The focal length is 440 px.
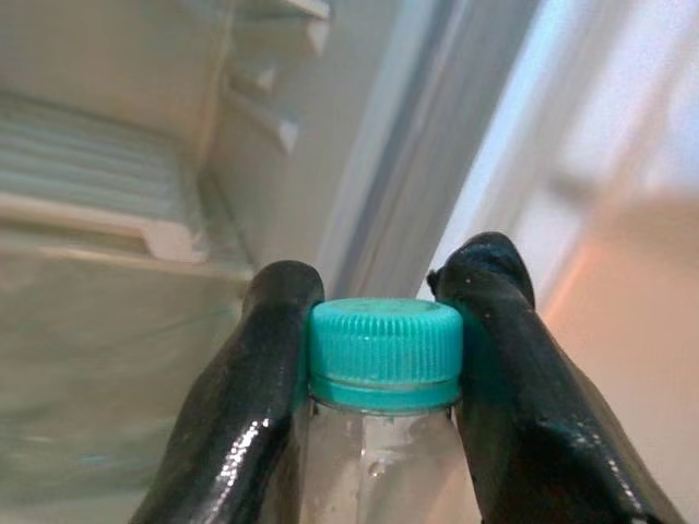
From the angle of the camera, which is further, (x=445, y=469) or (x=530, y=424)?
(x=445, y=469)

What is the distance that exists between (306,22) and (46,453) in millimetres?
364

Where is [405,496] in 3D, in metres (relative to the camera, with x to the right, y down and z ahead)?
(0.011, 0.046, 0.084)

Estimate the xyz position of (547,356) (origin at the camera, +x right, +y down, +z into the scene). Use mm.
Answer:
(29, 15, 65)

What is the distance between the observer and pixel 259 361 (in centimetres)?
6.4

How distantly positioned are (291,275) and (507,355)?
0.04 meters

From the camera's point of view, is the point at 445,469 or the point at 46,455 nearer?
the point at 445,469

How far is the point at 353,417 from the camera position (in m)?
0.08

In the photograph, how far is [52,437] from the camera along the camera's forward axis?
0.34 metres

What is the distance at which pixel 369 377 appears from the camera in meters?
0.07

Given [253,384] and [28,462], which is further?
[28,462]

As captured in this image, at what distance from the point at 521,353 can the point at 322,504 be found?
5.0 centimetres

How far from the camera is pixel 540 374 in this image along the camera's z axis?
63 millimetres

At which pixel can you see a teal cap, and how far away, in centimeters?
[383, 348], 7.3 centimeters

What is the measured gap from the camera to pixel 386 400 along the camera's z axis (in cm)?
7.5

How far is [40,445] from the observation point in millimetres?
335

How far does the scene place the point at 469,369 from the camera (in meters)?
0.08

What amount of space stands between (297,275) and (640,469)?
0.06 metres
